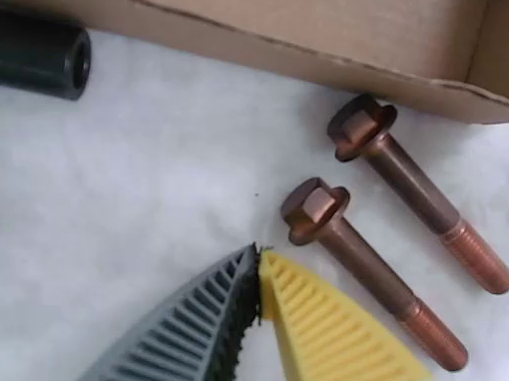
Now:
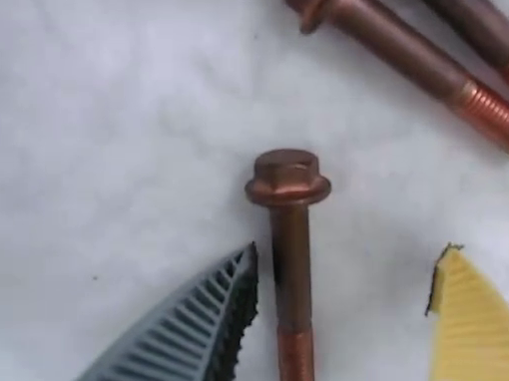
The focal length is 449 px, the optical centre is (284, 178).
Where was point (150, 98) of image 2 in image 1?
[154, 237]
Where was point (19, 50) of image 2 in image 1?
[46, 189]
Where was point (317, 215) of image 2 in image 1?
hidden
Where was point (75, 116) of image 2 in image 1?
[85, 248]
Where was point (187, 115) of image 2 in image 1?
[184, 253]
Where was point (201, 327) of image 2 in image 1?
on the gripper
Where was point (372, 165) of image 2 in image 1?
hidden
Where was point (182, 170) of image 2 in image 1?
hidden
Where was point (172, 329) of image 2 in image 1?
on the gripper
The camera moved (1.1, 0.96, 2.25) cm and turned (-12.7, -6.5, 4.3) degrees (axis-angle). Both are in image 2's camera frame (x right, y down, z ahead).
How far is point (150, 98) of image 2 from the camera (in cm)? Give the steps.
In image 1: (154, 237)
Lens distortion: small
With the camera's turn undone = (154, 237) rotated by (12.7, 6.5, -4.3) degrees = (209, 144)
Shift in x = 209 − 150 = 59 px
Pixels from centre = 209 − 284 = -75 px
Depth = (focal length × move right − pixels from centre × move ahead) / shift = (449 × 1.1 − (-75) × 2.25) / 59 = (493.9 − (-168.75)) / 59 = 662.65 / 59 = 11.2 cm
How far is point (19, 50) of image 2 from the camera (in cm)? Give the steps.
In image 1: (46, 189)
Lens distortion: small
With the camera's turn undone = (46, 189) rotated by (12.7, 6.5, -4.3) degrees = (103, 106)
Shift in x = 103 − 19 = 84 px
Pixels from centre = 103 − 284 = -181 px
Depth = (focal length × move right − pixels from centre × move ahead) / shift = (449 × 1.1 − (-181) × 2.25) / 84 = (493.9 − (-407.25)) / 84 = 901.15 / 84 = 10.7 cm
